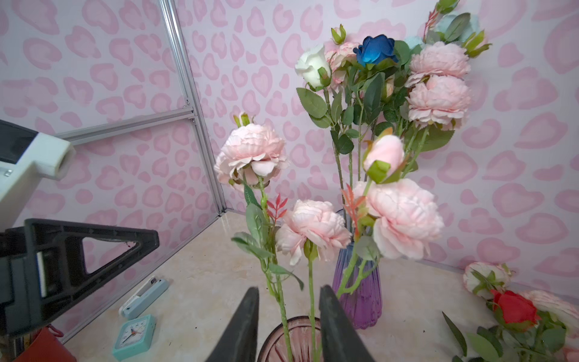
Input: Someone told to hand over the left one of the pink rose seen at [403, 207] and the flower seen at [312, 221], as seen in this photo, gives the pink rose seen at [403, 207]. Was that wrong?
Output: yes
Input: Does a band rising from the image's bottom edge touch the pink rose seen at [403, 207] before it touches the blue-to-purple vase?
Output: no
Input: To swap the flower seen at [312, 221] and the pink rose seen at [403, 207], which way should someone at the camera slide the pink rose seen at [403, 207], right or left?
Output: left
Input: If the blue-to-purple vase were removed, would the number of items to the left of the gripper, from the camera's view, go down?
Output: no
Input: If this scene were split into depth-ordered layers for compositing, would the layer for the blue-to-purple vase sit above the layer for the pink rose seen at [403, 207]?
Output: no
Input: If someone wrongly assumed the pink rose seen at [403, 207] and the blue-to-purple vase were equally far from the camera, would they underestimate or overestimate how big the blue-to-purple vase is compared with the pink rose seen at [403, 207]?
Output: underestimate
